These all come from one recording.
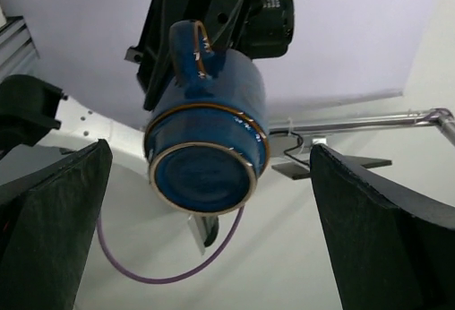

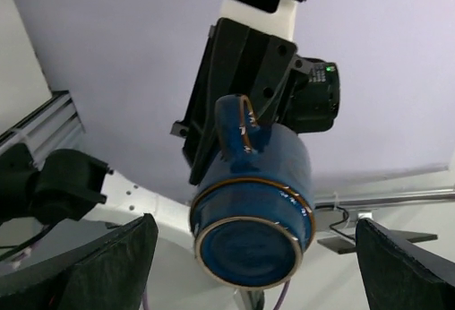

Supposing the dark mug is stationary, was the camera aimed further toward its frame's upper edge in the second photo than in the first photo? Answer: Yes
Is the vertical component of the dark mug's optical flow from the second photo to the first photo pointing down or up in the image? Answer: Up
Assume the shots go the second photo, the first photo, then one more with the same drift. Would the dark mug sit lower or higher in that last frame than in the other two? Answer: Higher
